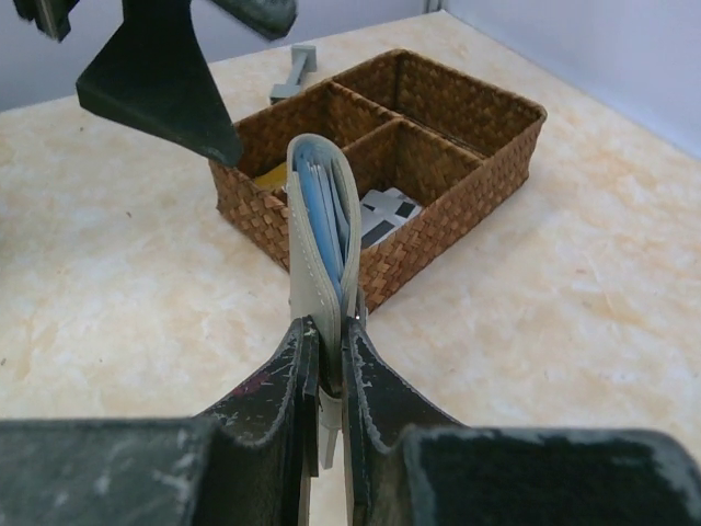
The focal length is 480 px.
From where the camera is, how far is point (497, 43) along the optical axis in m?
0.71

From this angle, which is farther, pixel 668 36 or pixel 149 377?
pixel 668 36

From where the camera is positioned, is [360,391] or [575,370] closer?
[360,391]

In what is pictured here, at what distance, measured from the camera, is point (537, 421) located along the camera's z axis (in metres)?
0.32

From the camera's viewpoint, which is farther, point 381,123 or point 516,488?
point 381,123

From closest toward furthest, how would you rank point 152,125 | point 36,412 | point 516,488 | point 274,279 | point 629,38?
point 516,488
point 152,125
point 36,412
point 274,279
point 629,38

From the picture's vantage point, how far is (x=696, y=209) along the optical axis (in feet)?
1.54

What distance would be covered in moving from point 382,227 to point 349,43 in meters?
0.41

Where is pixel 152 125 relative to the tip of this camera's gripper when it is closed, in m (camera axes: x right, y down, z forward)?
(-0.084, -0.085, 0.067)

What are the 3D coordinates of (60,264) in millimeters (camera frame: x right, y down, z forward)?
(-252, 1, 405)

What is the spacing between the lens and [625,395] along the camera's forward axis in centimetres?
33.7

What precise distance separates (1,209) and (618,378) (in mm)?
560

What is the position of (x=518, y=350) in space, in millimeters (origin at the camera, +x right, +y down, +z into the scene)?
(127, 66, 359)

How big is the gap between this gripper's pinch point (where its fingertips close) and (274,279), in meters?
0.26

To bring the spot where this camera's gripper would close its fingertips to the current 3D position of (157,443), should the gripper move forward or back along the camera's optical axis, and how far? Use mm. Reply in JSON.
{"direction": "back", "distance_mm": 116}

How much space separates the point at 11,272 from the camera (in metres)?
0.40

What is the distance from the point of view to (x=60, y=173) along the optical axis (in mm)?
488

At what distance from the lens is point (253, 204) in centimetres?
37.7

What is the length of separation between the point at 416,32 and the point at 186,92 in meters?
0.61

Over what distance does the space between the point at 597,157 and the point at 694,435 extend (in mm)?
315

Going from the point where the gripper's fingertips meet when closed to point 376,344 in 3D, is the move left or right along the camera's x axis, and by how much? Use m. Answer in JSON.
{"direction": "right", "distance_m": 0.026}

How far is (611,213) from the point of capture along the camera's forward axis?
1.523 ft

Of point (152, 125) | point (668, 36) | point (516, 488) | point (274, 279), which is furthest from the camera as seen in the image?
point (668, 36)

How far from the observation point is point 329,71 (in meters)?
0.64

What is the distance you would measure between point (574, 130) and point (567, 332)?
11.72 inches

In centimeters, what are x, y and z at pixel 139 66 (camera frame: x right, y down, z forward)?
(-9.8, -9.1, 21.8)

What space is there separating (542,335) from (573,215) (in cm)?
15.4
